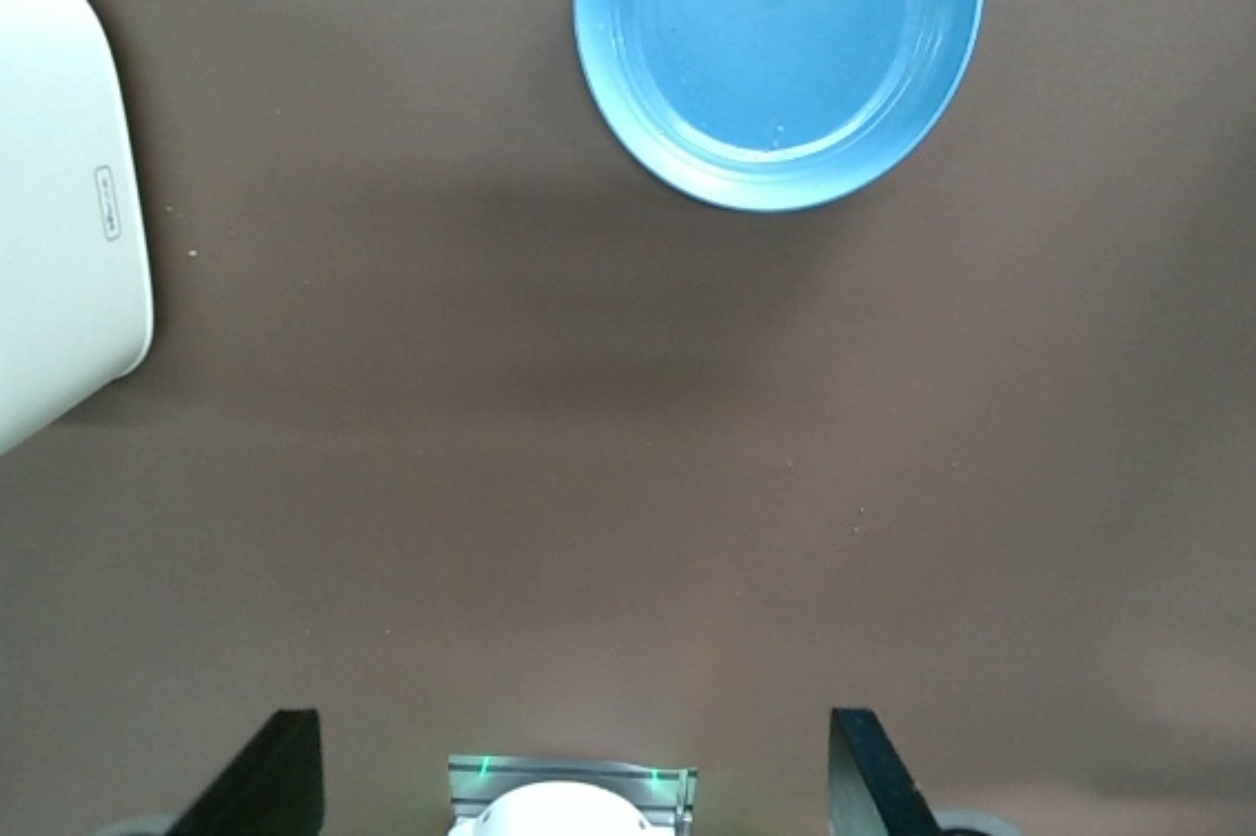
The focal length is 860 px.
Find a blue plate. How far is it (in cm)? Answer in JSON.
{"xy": [782, 9], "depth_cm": 43.4}
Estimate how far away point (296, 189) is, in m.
0.48
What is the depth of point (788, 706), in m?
0.64
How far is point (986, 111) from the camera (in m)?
0.46
